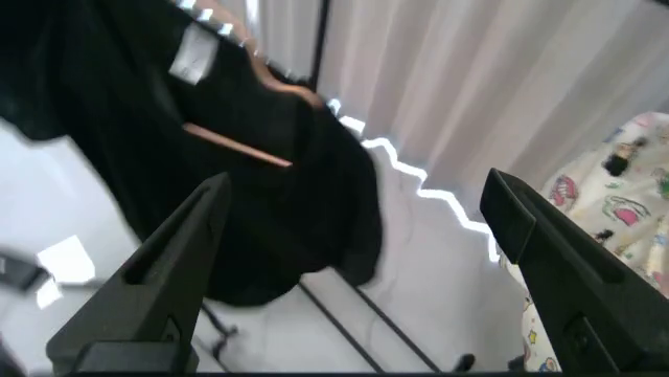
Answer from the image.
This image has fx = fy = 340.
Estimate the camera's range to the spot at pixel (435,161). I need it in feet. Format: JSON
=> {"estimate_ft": 4.3}
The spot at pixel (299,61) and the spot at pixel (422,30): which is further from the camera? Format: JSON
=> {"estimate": "spot at pixel (299,61)"}
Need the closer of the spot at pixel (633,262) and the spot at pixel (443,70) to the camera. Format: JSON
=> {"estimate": "spot at pixel (633,262)"}
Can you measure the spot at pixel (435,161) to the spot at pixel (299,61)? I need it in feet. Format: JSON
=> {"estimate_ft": 2.6}
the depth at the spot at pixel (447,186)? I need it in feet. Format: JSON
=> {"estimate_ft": 4.5}
